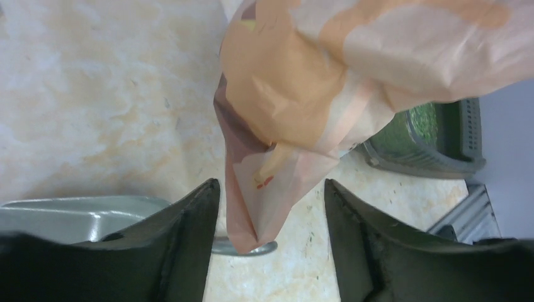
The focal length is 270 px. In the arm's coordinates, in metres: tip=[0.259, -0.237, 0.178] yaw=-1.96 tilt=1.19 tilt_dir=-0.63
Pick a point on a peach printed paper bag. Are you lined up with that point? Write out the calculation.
Peach printed paper bag: pixel (332, 63)
Spot straight below the gripper: (271, 186)
Gap right in the image ~ 0.000 m
Gap up in the image ~ 0.048 m
Image right, in the arm's axes = (cos(yaw), sin(yaw)) = (cos(-1.96), sin(-1.96)) = (-0.379, -0.925)
Image up, in the arm's axes = (-sin(yaw), cos(yaw)) = (0.925, -0.379)
Move = gap right * image right + gap up * image up = 0.000 * (-0.379, -0.925) + 0.048 * (0.925, -0.379) = (0.044, -0.018) m
Target = tip + move = (0.259, -0.237) + (0.044, -0.018) = (0.303, -0.255) m
Length of the move = sqrt(0.044**2 + (-0.018)**2) = 0.048 m
Lined up (within 0.02 m)? 0.048 >= 0.02, so no
